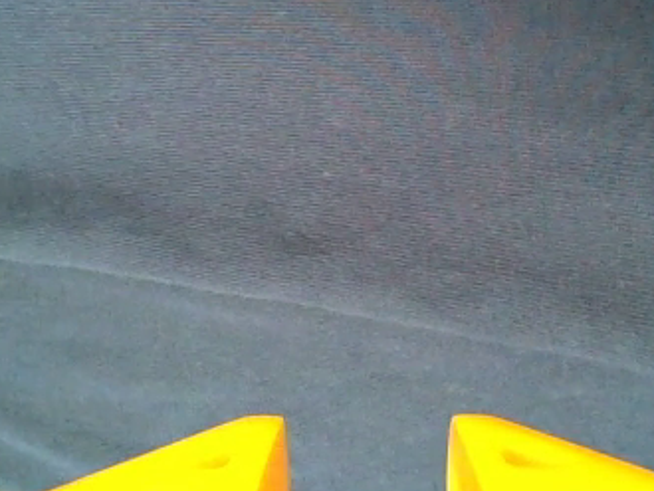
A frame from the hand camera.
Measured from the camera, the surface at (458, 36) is 125 mm away.
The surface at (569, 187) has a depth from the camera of 130 mm.
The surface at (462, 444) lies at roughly 83 mm from the camera.
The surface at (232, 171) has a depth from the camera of 158 mm.
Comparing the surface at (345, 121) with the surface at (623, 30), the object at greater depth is the surface at (345, 121).
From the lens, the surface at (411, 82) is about 133 mm away.
